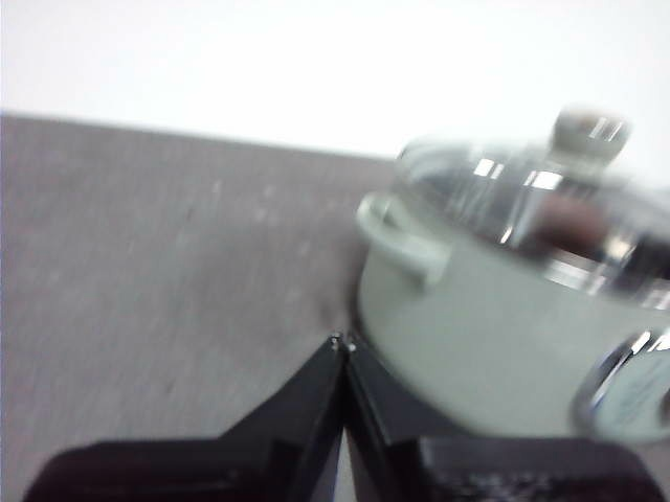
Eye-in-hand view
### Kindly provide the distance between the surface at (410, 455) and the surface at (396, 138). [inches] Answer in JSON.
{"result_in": 32.0}

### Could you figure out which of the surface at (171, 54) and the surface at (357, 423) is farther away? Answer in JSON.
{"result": "surface at (171, 54)"}

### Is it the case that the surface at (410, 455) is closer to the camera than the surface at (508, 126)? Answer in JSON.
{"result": true}

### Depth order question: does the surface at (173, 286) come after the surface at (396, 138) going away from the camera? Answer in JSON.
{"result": false}

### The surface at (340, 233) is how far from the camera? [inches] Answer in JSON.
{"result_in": 21.3}

